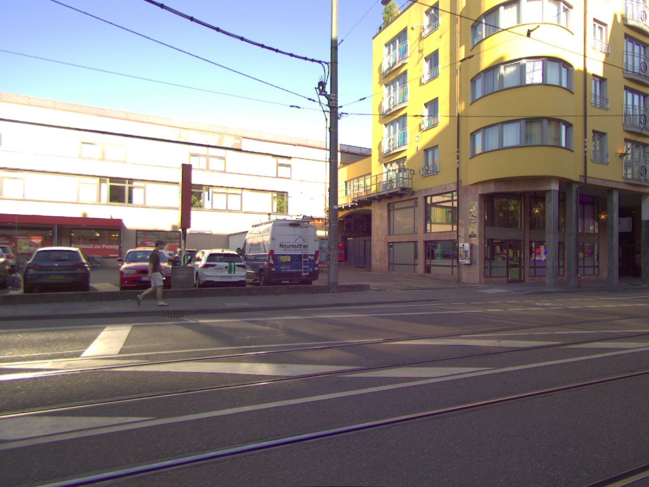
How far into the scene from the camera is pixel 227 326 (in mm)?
11253

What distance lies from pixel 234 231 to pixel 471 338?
2650 centimetres

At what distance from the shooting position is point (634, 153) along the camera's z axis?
2223cm

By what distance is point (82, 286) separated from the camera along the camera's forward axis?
1307 centimetres

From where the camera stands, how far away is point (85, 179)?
28.4m

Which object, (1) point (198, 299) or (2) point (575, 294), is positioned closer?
(1) point (198, 299)

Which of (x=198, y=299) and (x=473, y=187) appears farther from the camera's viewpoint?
(x=473, y=187)

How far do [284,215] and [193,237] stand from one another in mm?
7963

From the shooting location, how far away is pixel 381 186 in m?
27.8

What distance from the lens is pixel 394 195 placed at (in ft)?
81.8

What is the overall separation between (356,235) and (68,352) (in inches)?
1201

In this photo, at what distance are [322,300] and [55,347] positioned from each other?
8435 mm

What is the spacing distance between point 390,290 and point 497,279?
5.94 meters

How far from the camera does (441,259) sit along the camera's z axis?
27.5m

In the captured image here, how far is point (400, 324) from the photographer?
11.1 m

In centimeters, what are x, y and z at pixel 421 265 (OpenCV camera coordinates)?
(590, 130, 2402)

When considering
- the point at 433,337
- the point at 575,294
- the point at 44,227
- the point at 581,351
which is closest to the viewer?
the point at 581,351

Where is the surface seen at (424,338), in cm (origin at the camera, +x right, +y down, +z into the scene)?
(226, 206, 888)

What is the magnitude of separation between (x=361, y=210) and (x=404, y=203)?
629 centimetres

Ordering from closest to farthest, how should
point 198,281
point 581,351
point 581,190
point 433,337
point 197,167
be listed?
point 581,351 < point 433,337 < point 198,281 < point 581,190 < point 197,167

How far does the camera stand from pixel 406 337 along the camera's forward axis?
902cm

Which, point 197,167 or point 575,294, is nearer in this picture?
point 575,294

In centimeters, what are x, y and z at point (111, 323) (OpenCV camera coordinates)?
(-611, 220, 1170)
